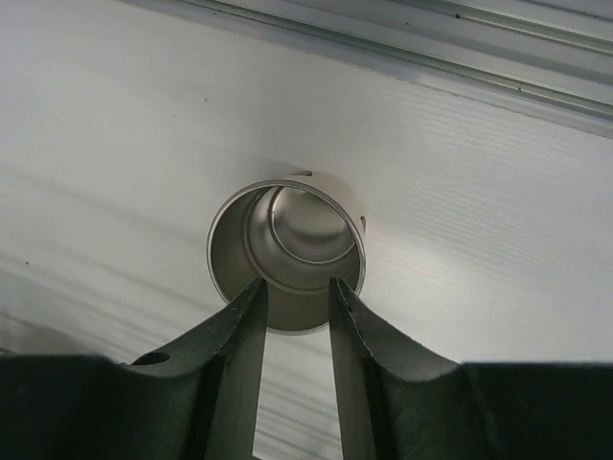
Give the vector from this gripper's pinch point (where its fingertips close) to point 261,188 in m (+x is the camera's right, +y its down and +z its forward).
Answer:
(-0.018, -0.042, 0.032)

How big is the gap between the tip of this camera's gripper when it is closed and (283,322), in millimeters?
51

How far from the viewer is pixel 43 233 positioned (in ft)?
1.002

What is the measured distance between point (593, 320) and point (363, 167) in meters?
0.172

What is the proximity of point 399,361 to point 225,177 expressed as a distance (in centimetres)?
21.0

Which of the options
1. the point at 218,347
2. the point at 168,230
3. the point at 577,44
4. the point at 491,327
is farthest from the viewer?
the point at 168,230

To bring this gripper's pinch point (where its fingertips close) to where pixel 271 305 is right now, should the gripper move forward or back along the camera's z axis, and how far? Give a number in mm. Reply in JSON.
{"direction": "forward", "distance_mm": 56}

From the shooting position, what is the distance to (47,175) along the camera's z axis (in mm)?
289

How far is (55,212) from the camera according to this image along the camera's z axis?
29.7cm

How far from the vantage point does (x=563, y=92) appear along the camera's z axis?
20.8cm

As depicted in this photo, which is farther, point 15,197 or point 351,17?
point 15,197

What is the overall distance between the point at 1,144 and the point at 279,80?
231mm

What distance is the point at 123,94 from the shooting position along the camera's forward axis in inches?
10.13

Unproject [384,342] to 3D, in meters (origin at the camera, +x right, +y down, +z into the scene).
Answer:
(0.018, 0.025, 0.084)

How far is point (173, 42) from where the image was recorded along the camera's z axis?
24.0 centimetres

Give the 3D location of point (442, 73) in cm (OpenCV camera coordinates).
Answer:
(7.9, -9.2, 21.5)

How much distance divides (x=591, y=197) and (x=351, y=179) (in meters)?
0.138

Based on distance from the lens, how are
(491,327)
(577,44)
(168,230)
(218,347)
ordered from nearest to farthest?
1. (218,347)
2. (577,44)
3. (491,327)
4. (168,230)

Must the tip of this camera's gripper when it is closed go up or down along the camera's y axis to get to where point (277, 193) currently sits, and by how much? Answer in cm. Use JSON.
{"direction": "up", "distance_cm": 4.7}

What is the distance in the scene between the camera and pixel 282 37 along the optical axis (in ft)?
0.748

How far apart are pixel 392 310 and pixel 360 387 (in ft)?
0.641

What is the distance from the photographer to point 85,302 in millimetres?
315

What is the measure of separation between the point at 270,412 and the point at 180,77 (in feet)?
0.845

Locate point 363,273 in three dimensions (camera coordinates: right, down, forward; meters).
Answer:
(0.025, 0.018, 0.167)

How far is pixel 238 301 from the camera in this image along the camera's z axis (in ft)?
0.370

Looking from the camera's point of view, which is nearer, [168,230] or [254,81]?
[254,81]

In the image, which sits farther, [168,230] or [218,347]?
[168,230]
